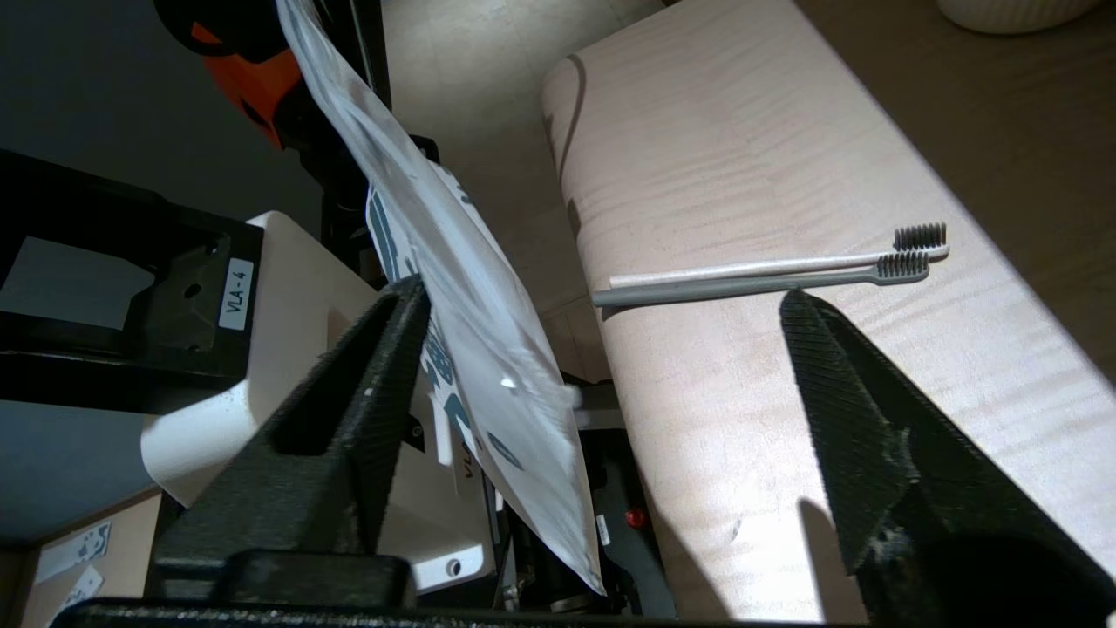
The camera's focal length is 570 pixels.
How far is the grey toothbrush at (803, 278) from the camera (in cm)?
30.6
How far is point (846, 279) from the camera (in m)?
0.301
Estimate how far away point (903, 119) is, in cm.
33.6
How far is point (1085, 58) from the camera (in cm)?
31.2
